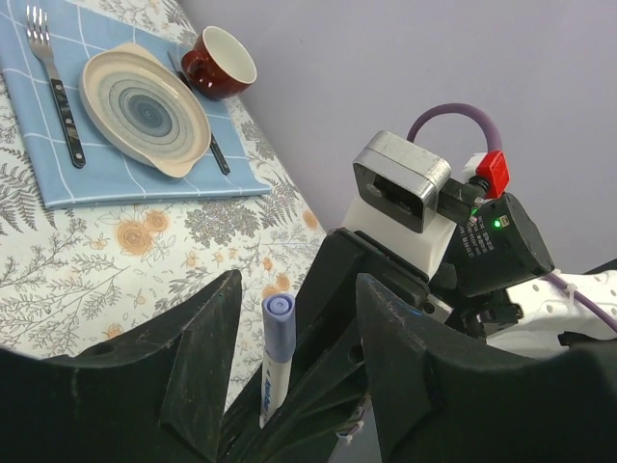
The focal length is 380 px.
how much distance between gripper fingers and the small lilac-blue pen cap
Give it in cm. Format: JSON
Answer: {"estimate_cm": 1.7}
